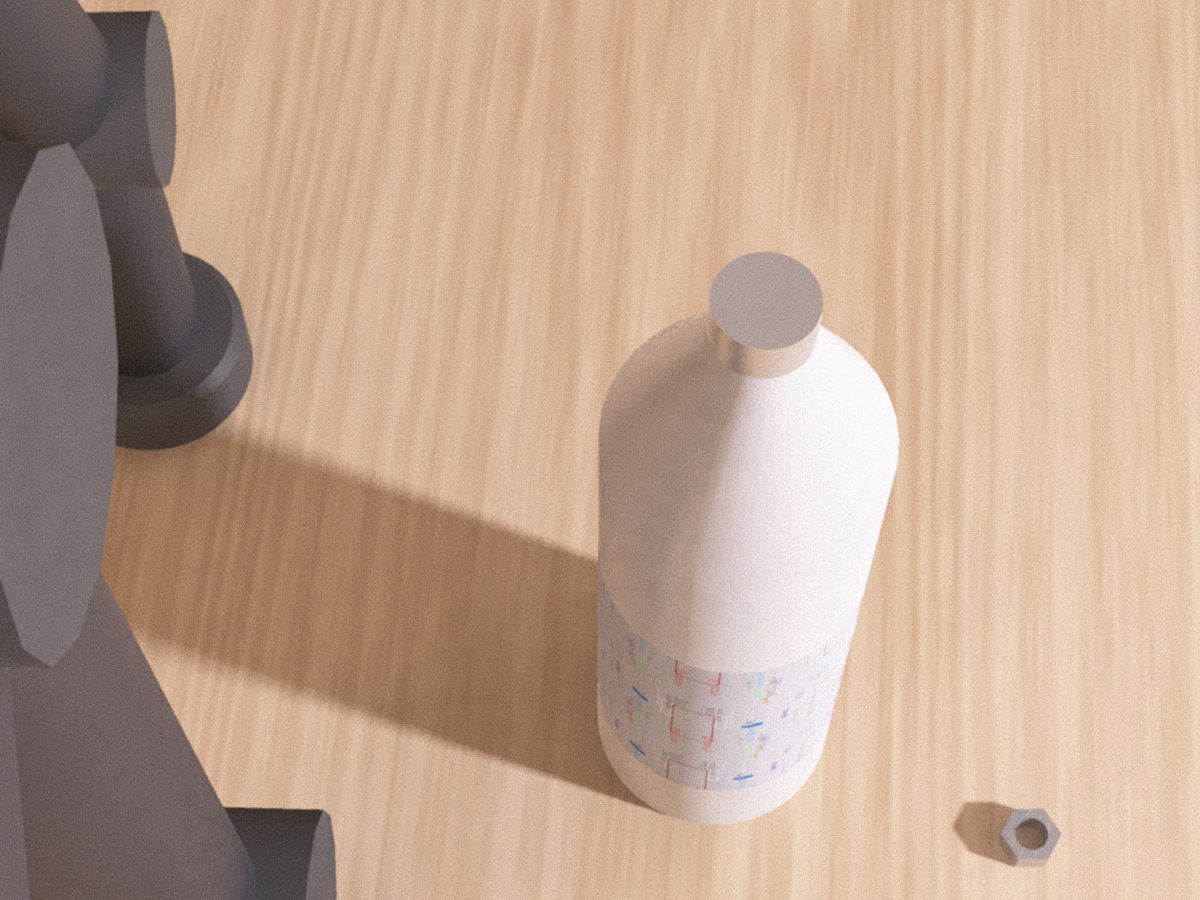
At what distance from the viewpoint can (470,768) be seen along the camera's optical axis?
0.874m

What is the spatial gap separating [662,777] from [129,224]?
0.902ft

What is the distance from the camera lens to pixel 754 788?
32.78 inches

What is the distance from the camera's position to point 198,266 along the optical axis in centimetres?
93.4

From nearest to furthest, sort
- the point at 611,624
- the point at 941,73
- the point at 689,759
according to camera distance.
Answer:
the point at 611,624 < the point at 689,759 < the point at 941,73

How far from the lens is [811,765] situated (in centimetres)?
86.1

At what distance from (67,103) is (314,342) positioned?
0.826ft

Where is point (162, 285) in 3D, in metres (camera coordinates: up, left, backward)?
(0.062, 0.164, -0.864)

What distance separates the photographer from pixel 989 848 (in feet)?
2.824

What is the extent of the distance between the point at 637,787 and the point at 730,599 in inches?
8.03

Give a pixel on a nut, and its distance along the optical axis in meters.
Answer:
(1037,823), 0.859 meters

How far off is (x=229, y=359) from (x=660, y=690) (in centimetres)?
25.7

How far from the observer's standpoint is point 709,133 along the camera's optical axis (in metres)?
1.006

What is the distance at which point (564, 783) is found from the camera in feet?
2.860

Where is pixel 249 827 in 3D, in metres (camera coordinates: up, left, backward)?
(-0.109, 0.101, -0.667)

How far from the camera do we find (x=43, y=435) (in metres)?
0.343

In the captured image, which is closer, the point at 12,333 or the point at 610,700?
the point at 12,333

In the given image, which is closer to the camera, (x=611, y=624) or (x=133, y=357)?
(x=611, y=624)
